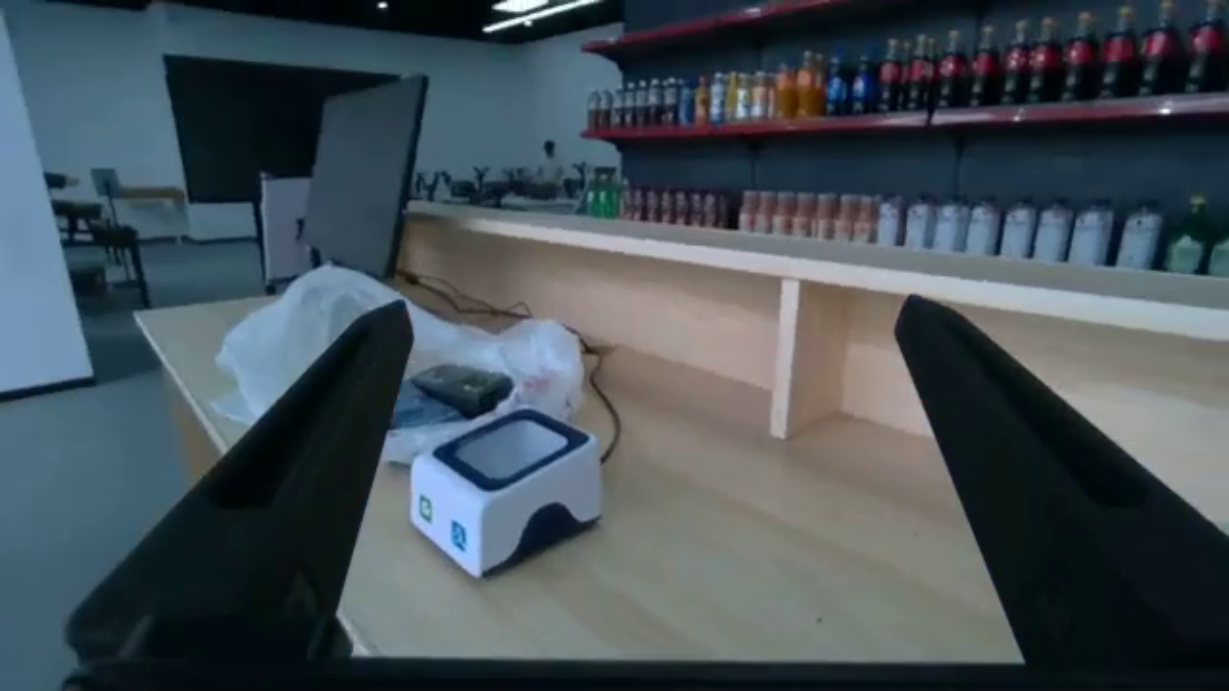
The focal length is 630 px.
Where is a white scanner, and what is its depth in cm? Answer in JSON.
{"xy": [504, 490], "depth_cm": 40.9}
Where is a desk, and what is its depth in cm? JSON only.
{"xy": [769, 557], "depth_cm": 43.5}
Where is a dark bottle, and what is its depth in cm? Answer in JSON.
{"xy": [457, 390], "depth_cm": 65.7}
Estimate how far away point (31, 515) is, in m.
2.153
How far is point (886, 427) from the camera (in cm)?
63.3
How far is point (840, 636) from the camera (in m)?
0.362
